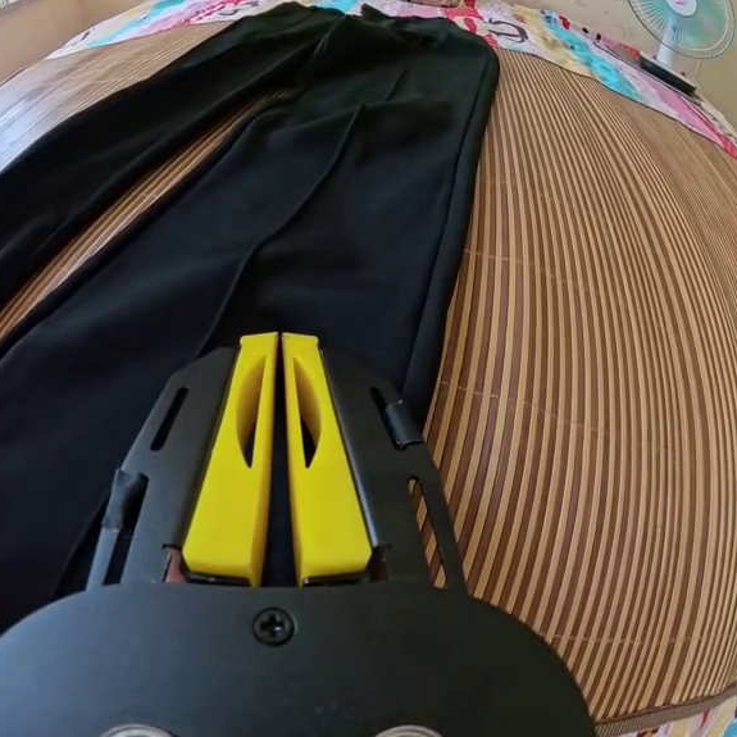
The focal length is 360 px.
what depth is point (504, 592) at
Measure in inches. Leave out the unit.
5

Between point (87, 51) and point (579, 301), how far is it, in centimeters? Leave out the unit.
114

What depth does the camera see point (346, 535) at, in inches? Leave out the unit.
3

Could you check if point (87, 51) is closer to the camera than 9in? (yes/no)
no

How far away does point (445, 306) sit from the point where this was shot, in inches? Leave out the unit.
7

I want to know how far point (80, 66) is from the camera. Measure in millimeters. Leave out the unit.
432

